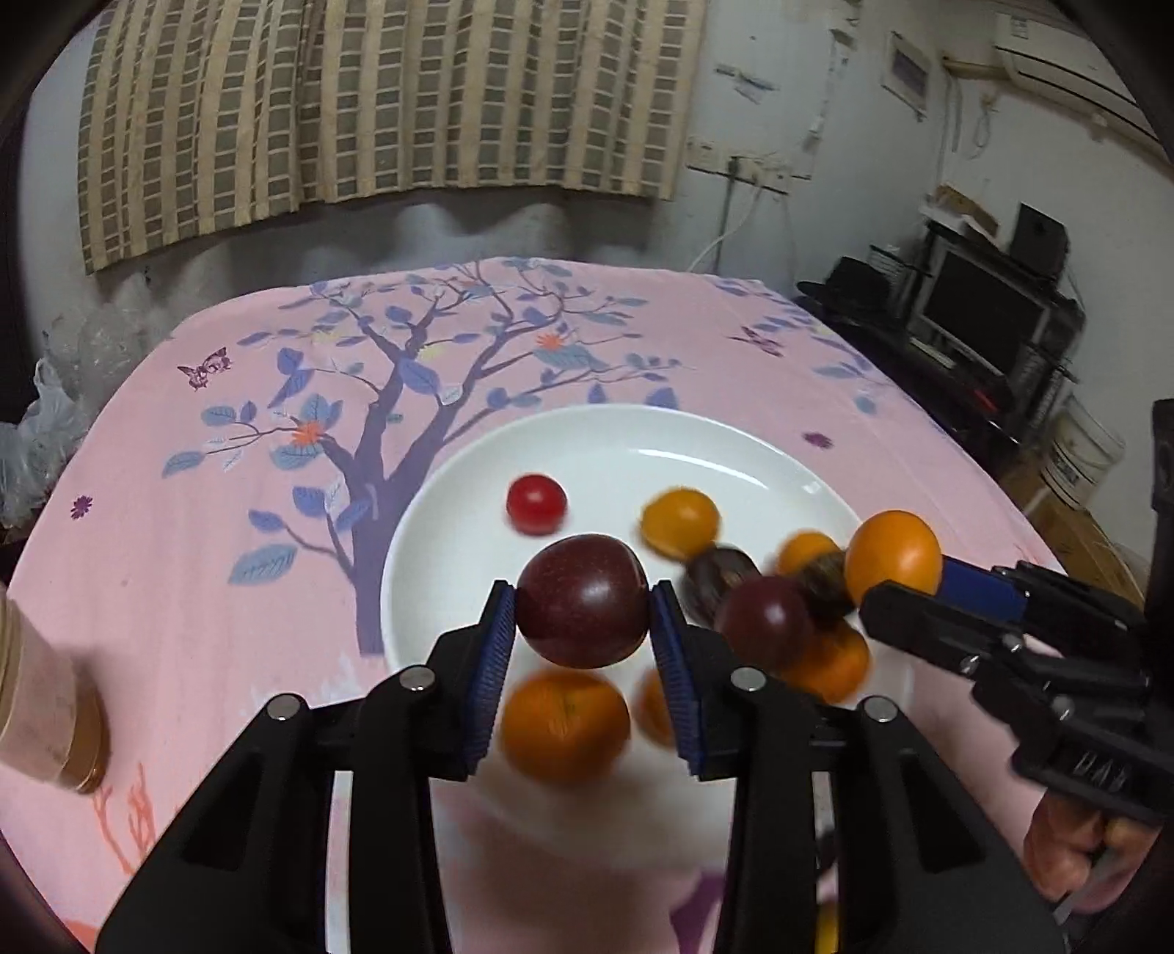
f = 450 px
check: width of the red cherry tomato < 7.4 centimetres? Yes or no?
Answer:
yes
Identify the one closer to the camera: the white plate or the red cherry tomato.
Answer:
red cherry tomato
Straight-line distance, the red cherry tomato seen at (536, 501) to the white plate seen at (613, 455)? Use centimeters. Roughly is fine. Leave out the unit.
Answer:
7
